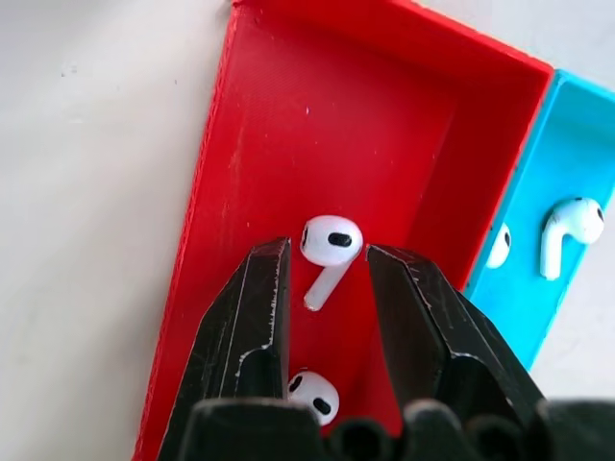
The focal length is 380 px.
[request] whats closer to the camera the spot at pixel [174, 418] or the spot at pixel [120, 363]
Answer in JSON.
[reply] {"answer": "spot at pixel [174, 418]"}
[request] how far the spot at pixel [74, 405] from the earbud at [329, 252]
I need it in mm. Roughly is fine. Answer in JSON.
[reply] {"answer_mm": 93}
[request] Give me the range from the camera to the earbud at [329, 252]. I need it in mm. Roughly is fine. Answer in JSON.
[reply] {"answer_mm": 110}
[request] Say which is nearer to the lens: the spot at pixel [499, 312] or the spot at pixel [27, 421]. Answer in JSON.
[reply] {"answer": "spot at pixel [27, 421]"}
[request] From this vantage point, how far off is the spot at pixel [516, 152]? I need it in mm. Roughly is fine. Answer in JSON.
[reply] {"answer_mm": 91}
[request] What's the camera depth reading for the spot at pixel [195, 109]? I need it in mm. Roughly is fine. Answer in JSON.
[reply] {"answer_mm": 101}
[request] Say how far the spot at pixel [516, 152] is from the spot at pixel [120, 363]. I need it in mm. Roughly is fine. Answer in JSON.
[reply] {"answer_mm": 126}
[request] How distant is the spot at pixel [27, 421] from the spot at pixel [195, 109]? I need it in mm. Roughly is fine. Answer in JSON.
[reply] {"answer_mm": 108}
